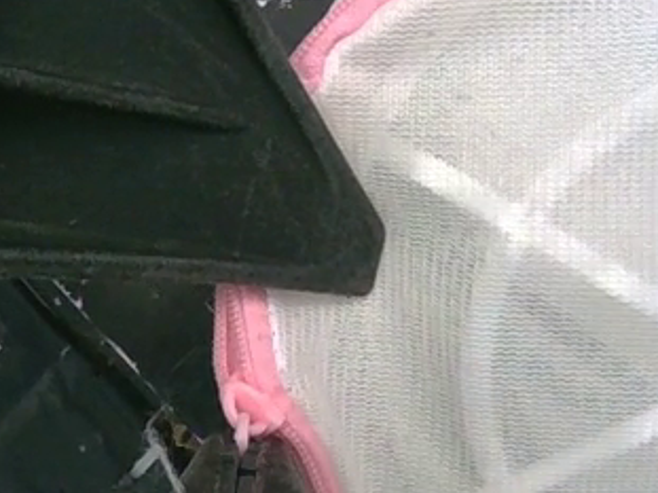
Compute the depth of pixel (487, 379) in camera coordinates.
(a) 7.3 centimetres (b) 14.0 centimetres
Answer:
b
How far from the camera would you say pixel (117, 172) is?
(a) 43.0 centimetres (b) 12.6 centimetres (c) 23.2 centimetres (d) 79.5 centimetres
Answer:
b
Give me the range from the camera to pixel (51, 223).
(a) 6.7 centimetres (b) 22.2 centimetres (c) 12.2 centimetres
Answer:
c
